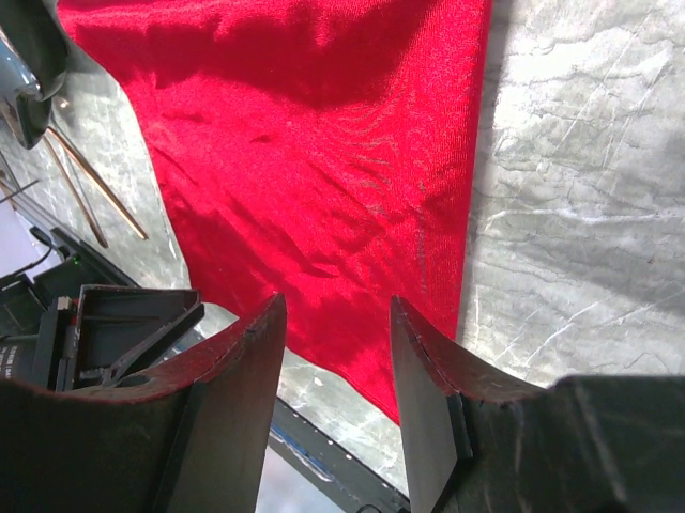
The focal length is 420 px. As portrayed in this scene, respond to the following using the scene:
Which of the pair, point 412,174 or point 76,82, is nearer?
point 412,174

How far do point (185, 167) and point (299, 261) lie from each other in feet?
0.33

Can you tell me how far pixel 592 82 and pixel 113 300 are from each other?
1.061 feet

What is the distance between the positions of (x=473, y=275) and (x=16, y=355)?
304 millimetres

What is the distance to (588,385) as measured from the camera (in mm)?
33

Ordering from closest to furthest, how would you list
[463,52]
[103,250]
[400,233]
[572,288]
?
1. [463,52]
2. [572,288]
3. [400,233]
4. [103,250]

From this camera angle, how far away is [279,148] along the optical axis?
0.698 ft

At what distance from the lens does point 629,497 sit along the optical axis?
0.03 m

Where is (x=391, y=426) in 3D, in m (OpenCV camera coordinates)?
(0.028, 0.119, 0.289)

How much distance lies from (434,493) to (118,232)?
0.47m

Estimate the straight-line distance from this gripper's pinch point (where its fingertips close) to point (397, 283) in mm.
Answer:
66

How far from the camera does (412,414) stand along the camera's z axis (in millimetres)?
96

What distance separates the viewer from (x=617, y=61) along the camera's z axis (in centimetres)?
11.3

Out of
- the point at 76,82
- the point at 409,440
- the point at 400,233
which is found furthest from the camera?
the point at 76,82

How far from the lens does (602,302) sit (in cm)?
15.0

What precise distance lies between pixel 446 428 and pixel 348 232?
0.16m

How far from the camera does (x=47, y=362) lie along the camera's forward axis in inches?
10.88

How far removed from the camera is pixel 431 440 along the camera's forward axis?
0.237ft

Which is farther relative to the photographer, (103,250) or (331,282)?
(103,250)

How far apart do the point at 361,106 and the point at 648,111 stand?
9.7 cm

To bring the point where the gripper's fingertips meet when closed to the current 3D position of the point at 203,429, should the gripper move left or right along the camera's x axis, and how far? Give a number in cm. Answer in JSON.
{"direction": "left", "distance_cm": 1.9}

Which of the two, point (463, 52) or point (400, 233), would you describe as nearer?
point (463, 52)

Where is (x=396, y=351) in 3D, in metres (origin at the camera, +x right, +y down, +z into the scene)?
(0.014, 0.029, 0.127)

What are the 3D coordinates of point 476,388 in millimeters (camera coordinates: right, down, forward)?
(21, 23, 70)

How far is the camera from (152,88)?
248mm

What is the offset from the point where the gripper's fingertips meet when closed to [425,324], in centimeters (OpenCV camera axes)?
(2.5, 0.0, -3.6)

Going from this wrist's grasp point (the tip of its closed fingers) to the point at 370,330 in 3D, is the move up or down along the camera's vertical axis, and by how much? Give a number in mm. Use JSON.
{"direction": "down", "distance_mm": 26}
